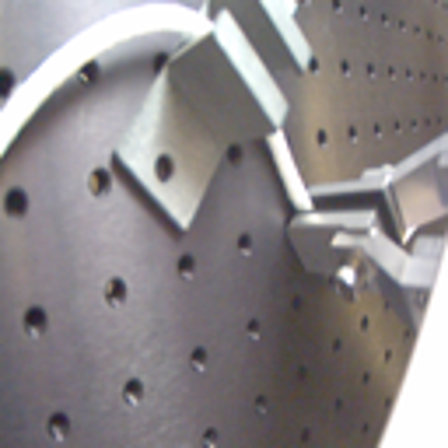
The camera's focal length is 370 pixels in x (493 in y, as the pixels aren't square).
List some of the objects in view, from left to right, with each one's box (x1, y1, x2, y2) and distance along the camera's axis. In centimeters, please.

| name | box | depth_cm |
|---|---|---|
| white curved tube | [0, 4, 214, 161] | 9.1 |
| silver metal bracket | [116, 0, 312, 231] | 10.7 |
| white curved tube | [266, 130, 315, 210] | 13.6 |

